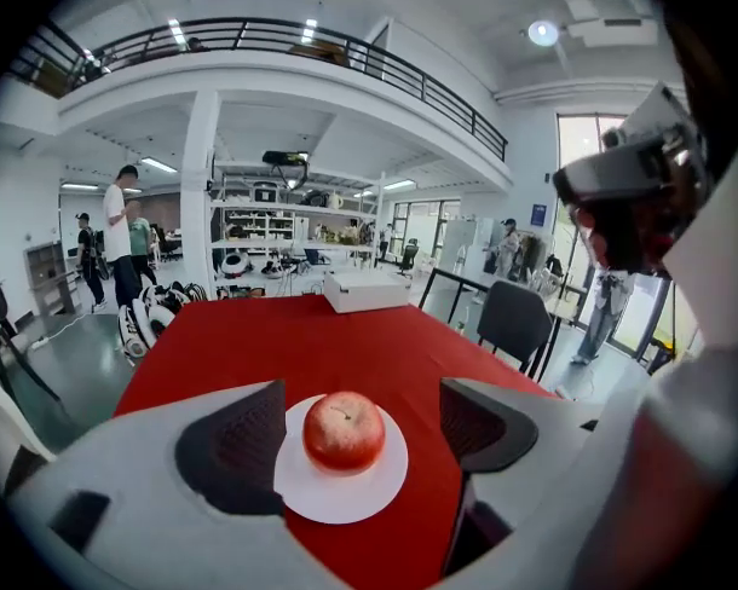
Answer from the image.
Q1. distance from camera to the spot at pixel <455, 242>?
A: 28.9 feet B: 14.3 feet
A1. B

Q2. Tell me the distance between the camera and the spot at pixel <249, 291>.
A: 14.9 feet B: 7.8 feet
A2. B

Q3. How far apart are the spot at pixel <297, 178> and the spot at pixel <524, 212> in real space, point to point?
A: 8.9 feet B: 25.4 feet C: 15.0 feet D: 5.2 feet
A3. C

